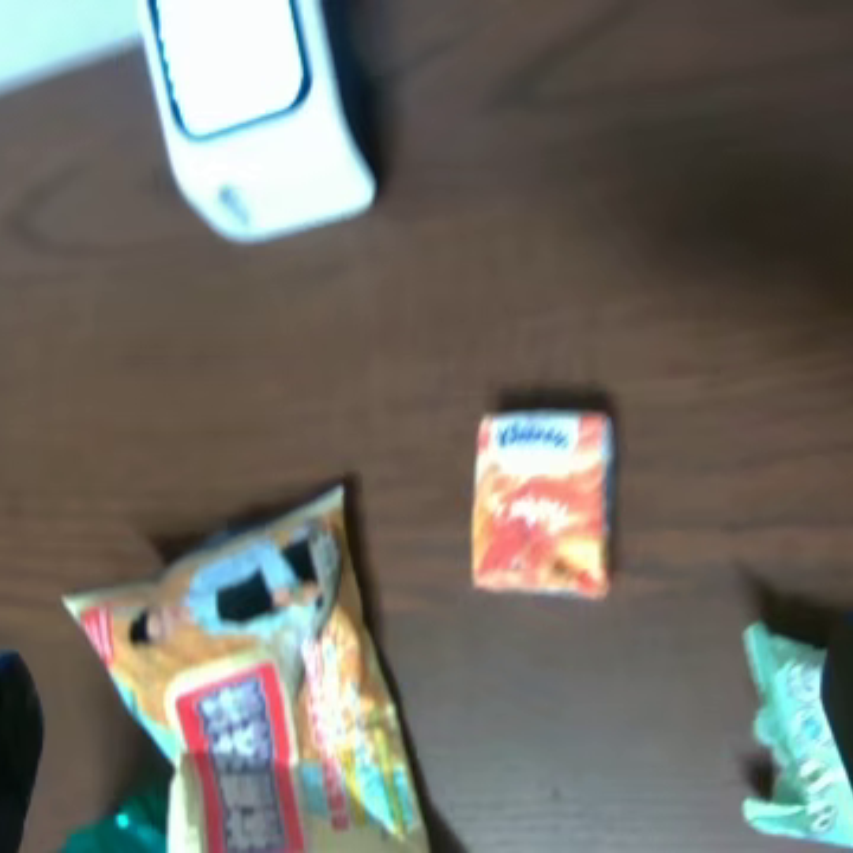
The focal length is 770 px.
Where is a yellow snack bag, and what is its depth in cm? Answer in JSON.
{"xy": [231, 640], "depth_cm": 30.9}
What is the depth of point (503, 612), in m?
0.334
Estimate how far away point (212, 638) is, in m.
0.308
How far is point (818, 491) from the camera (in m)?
0.307
